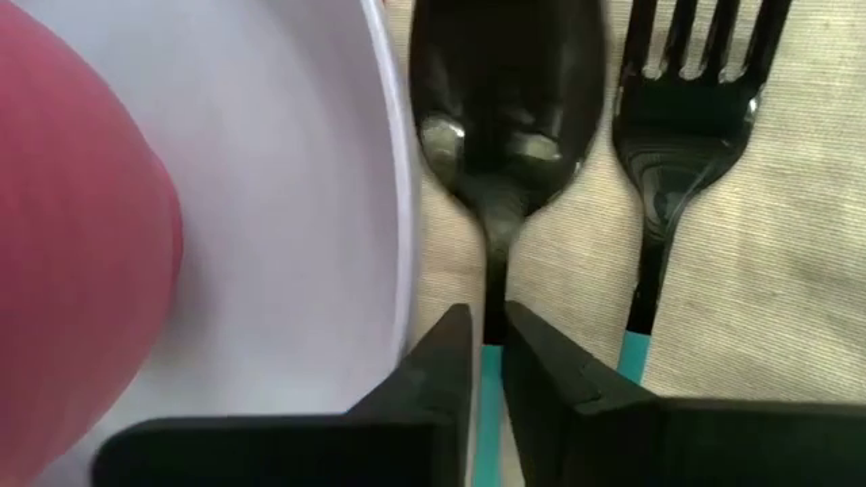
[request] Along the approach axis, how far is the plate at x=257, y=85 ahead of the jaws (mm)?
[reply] Approximately 42mm.
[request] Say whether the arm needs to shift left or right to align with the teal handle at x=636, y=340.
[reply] Right.
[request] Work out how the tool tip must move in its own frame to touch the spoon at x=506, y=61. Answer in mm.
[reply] 4mm to the right, 60mm up, 7mm forward.
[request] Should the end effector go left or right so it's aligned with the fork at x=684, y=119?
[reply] Right.
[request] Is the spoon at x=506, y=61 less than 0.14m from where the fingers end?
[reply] Yes.
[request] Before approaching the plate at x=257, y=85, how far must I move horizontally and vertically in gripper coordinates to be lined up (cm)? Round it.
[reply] 7cm to the left, 5cm up.
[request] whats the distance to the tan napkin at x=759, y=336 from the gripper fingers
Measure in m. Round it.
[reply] Approximately 0.06m.
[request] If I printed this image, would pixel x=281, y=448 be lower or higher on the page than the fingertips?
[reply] Lower.
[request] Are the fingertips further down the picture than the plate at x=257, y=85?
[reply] Yes.
